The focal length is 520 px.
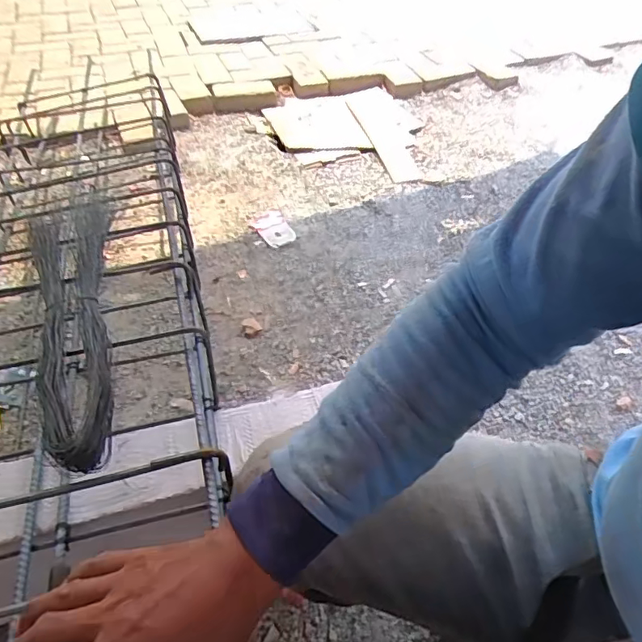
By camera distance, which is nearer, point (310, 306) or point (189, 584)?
point (189, 584)

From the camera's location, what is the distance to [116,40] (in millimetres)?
2222

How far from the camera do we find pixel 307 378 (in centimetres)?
94.5

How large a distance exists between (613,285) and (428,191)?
1.195 metres

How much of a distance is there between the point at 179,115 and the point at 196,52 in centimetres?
61.4

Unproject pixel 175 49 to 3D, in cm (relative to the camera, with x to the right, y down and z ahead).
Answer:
(-57.9, -108.2, 208.3)

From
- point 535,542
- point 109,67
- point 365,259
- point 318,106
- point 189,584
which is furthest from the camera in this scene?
point 109,67

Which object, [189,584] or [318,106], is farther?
[318,106]

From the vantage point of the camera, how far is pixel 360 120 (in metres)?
1.734

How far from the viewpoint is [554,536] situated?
42.3 centimetres

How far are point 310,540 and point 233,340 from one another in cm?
72.6

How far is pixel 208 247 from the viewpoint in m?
1.219

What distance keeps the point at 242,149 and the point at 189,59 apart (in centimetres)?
75.5

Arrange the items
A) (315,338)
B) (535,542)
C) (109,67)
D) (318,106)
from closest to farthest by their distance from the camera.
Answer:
(535,542) < (315,338) < (318,106) < (109,67)

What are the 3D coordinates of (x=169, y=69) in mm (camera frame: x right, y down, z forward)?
(-557, -922, 1919)

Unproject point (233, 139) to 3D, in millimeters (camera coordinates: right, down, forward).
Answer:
(-269, -557, 1602)

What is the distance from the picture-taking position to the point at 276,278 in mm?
1157

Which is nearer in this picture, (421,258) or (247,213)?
(421,258)

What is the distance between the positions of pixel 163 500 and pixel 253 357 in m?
0.425

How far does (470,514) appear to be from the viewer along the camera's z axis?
1.445 ft

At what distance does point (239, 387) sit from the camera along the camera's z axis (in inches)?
36.53

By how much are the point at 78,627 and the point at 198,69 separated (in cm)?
204.2

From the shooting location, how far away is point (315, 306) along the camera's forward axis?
3.586ft
